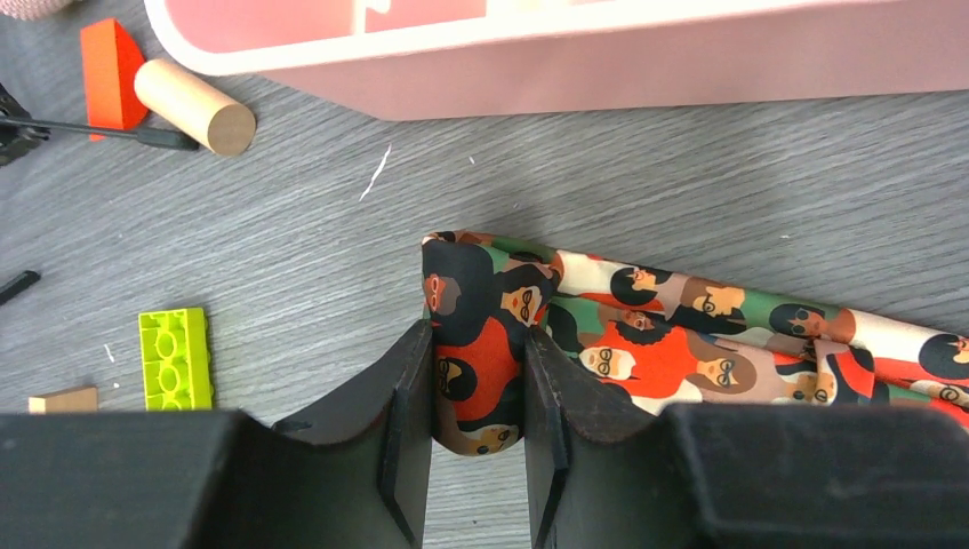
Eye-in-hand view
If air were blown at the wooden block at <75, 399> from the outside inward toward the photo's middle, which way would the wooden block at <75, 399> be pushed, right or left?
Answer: right
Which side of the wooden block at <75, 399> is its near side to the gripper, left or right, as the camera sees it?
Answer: right
